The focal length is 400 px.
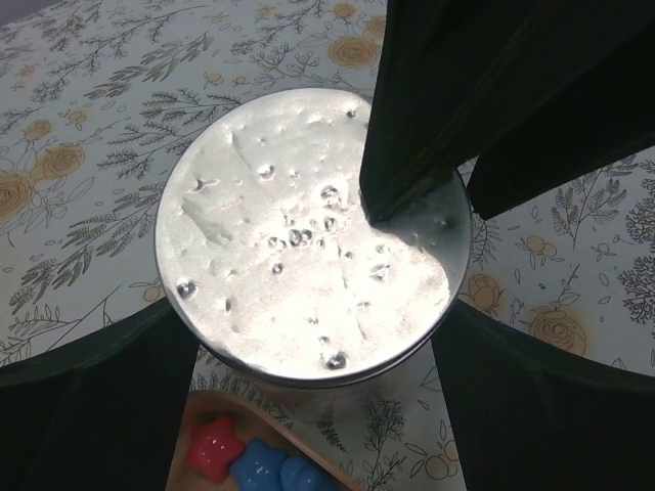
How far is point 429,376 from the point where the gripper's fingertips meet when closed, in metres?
0.077

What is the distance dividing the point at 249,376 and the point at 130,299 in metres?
0.143

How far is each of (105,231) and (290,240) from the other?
0.175 meters

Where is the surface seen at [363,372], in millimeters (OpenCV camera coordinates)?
(10, 27, 89)

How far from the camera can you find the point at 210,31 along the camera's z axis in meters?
0.324

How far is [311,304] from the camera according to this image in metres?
0.095

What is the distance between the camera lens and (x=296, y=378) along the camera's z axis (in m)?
0.089

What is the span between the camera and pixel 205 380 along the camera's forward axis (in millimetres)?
188

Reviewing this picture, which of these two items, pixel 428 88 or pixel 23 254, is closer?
pixel 428 88

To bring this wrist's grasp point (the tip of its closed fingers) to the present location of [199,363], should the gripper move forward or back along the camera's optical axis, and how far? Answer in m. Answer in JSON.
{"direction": "forward", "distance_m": 0.043}

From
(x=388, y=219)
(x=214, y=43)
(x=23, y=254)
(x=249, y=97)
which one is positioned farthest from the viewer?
(x=214, y=43)

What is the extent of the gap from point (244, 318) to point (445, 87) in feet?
0.214

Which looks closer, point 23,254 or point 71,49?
point 23,254

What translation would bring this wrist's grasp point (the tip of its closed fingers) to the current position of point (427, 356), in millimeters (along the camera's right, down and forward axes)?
(53, 33, 42)

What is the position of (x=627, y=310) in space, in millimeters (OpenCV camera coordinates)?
(156, 31, 200)

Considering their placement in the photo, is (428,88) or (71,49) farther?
(71,49)

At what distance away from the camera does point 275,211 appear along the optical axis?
0.103 metres

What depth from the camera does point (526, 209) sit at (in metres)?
0.232

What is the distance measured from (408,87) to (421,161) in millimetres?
16

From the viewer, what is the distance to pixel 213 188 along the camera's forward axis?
0.347ft

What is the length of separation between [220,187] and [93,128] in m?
0.221

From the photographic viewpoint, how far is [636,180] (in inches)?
9.47

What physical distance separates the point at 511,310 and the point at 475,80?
163 mm

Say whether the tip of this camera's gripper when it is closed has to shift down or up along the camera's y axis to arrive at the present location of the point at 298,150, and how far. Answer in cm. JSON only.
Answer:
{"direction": "up", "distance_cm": 4.5}

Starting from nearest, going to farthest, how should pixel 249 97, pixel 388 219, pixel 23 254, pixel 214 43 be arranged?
pixel 388 219
pixel 23 254
pixel 249 97
pixel 214 43

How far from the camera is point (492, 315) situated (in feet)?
0.659

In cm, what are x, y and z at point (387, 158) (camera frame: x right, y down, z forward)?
(1.6, -2.1, 9.2)
